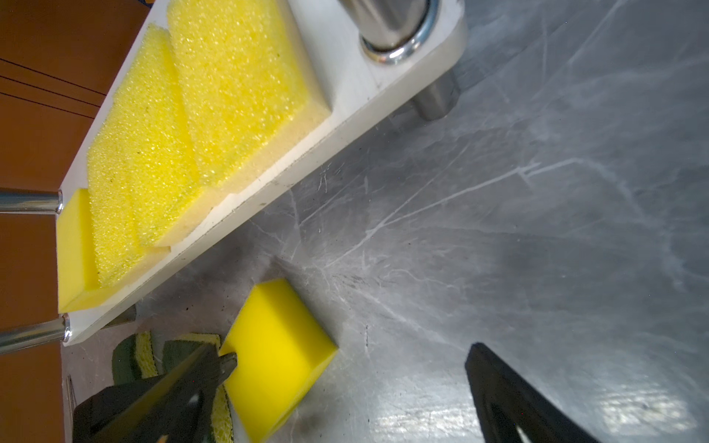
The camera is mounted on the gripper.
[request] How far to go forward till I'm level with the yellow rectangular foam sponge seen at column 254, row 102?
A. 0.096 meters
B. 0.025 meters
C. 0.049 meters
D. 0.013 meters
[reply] C
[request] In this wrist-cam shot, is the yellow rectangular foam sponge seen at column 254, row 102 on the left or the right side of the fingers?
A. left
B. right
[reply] A
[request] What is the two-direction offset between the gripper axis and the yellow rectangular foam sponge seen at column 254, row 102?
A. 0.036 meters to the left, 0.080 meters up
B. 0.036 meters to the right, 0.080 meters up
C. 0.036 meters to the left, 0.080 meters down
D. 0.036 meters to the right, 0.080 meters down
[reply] A
